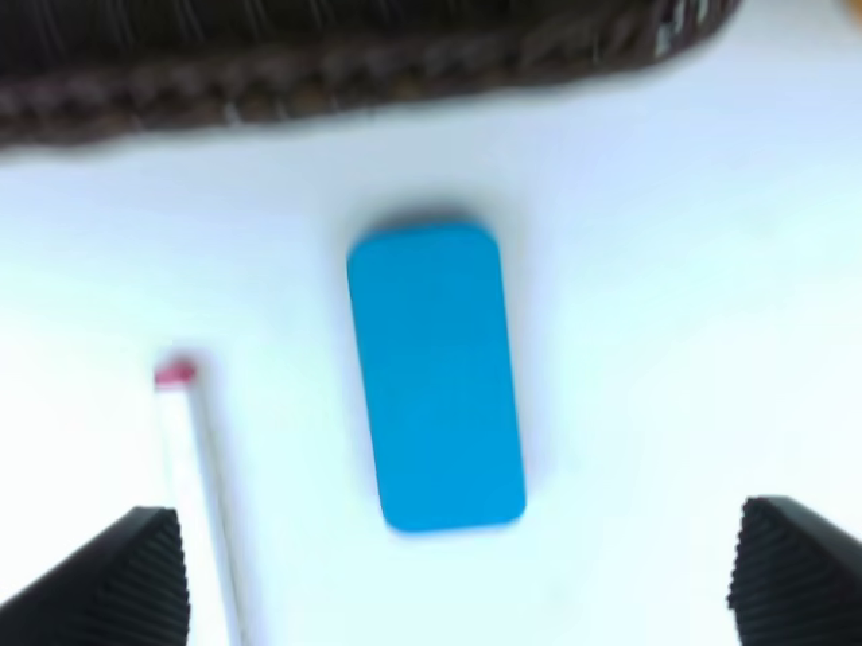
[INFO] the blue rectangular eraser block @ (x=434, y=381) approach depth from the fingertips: 0.134 metres
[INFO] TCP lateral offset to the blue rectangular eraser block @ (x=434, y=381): 0.004 metres to the left
